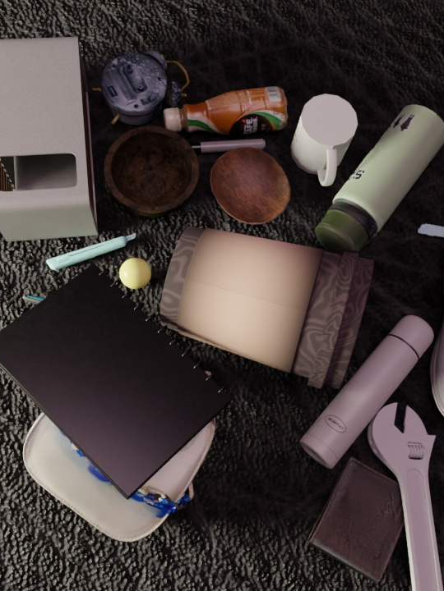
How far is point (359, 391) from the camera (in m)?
0.929
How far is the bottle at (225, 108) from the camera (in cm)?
102.9
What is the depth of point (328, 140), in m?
0.980
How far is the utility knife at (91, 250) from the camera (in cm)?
97.9
